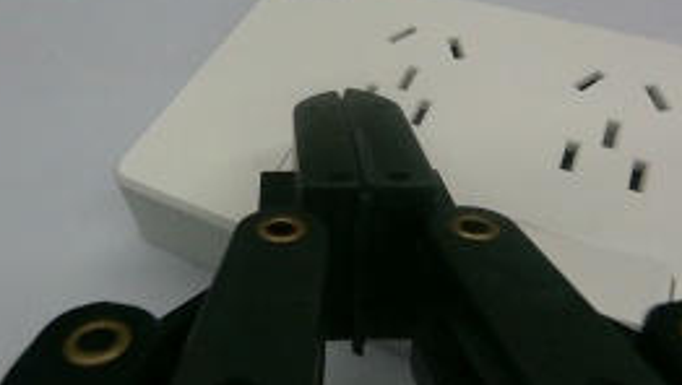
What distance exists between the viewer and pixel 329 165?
89 mm

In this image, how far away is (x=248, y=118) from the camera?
127 millimetres

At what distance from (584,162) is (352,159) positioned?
5.3cm

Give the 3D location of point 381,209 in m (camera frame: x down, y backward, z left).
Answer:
(0.002, -0.084, -0.006)

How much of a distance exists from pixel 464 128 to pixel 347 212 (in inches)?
1.90

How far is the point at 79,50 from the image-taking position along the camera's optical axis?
0.184m

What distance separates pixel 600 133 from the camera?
12.0 centimetres

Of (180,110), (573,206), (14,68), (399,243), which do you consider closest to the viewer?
(399,243)

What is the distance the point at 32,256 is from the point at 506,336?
120mm

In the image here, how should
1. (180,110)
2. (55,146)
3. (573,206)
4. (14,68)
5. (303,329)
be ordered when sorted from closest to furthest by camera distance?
(303,329)
(573,206)
(180,110)
(55,146)
(14,68)

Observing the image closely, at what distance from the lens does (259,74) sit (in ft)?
0.448

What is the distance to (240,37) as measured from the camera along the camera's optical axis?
5.72 inches

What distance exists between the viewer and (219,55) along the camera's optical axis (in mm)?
142

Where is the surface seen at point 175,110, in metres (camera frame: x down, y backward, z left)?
(-0.019, -0.130, 0.039)

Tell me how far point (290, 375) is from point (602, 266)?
69 mm

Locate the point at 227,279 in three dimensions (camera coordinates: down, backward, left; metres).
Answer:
(0.010, -0.067, 0.014)

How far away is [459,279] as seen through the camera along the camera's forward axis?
70mm

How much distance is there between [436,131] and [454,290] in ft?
0.187

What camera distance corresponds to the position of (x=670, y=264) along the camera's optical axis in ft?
0.335

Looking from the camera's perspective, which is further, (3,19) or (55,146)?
(3,19)

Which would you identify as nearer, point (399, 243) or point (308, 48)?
point (399, 243)

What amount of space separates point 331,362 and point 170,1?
0.145 meters

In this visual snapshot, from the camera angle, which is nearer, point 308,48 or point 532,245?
point 532,245
